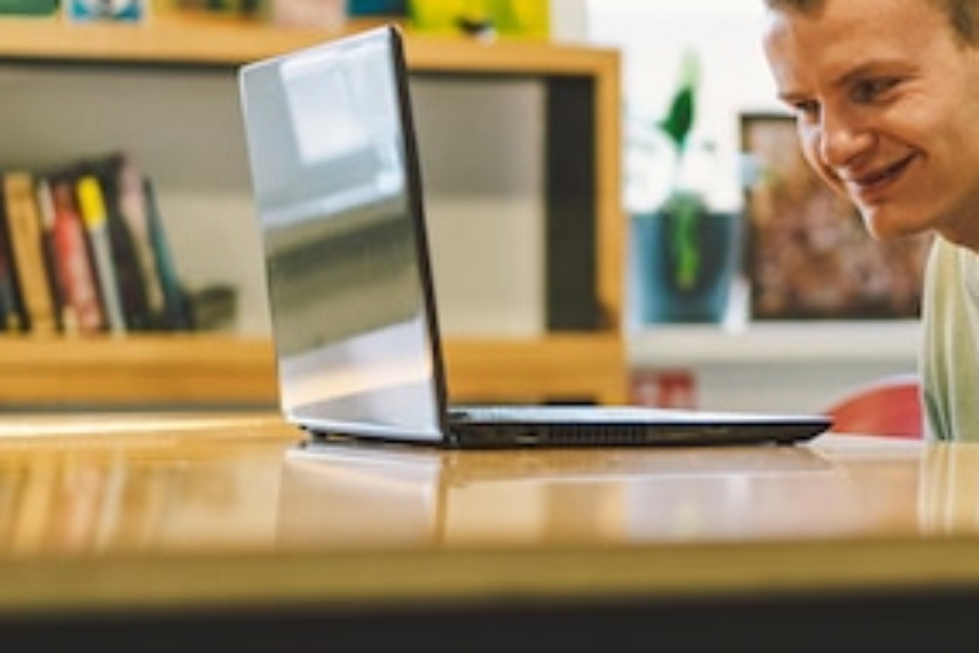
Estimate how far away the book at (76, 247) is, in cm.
411.3
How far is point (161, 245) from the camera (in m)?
4.199
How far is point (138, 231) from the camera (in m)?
4.172
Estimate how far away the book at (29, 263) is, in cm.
407.0
